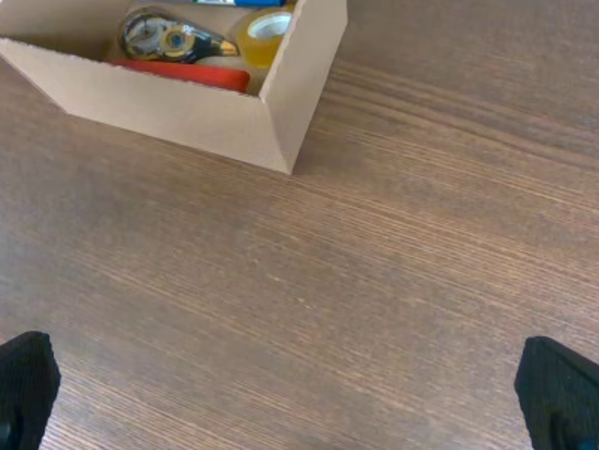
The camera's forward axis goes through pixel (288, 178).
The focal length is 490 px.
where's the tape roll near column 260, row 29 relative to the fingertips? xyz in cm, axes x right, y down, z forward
(-2.1, -14.7, 26.6)
